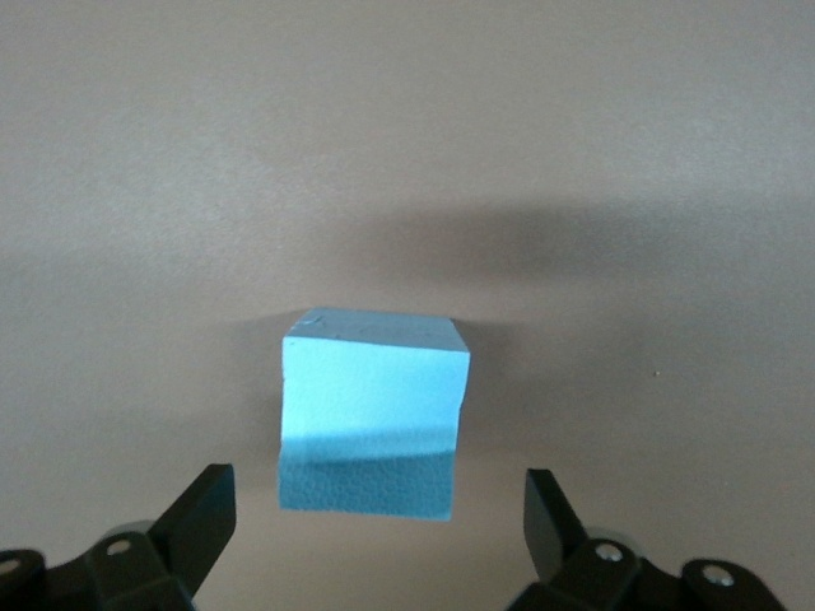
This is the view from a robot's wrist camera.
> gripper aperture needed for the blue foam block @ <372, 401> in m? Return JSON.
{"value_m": 0.057}
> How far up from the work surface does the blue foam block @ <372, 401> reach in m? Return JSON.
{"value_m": 0.060}
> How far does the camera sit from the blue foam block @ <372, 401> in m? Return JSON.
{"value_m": 0.160}
